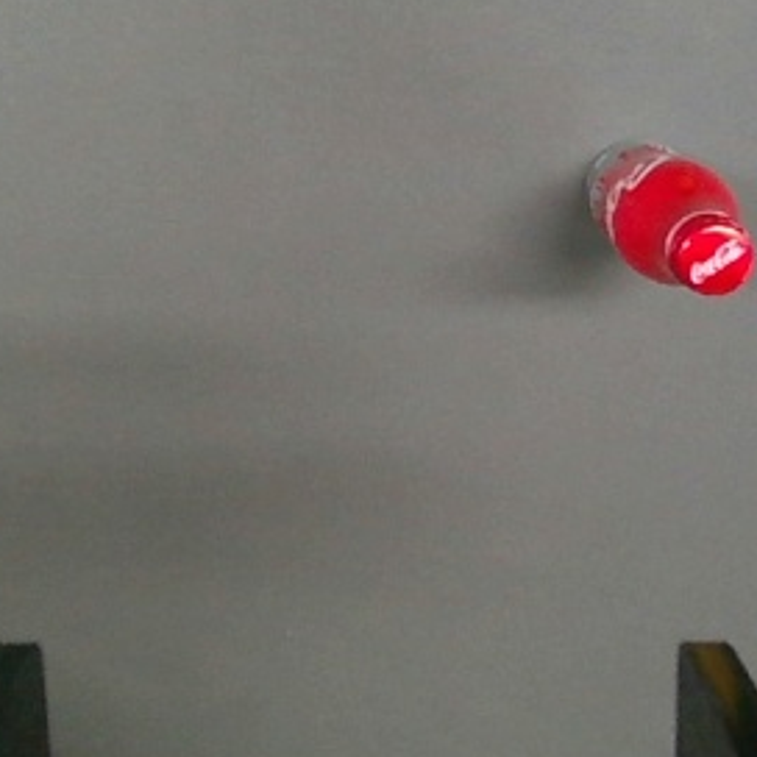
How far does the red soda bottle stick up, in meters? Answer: 0.187 metres
